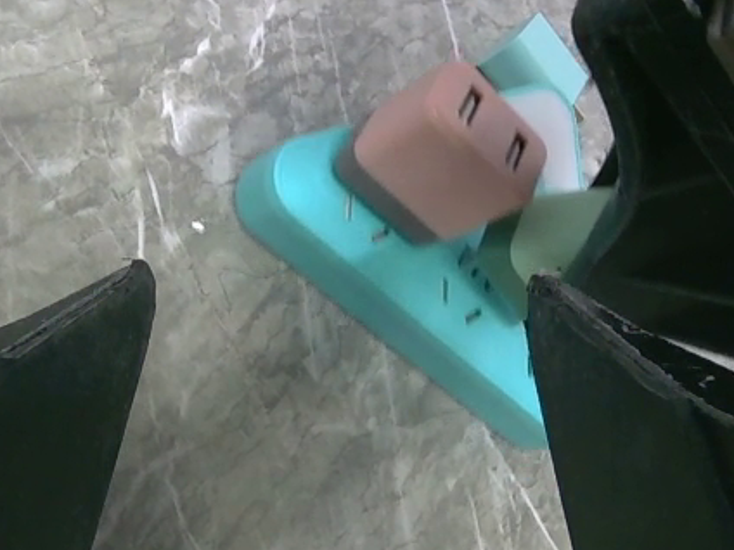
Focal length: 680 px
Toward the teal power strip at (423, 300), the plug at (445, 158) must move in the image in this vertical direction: down.
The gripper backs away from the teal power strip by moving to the left.
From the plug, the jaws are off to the left as seen in the photo.
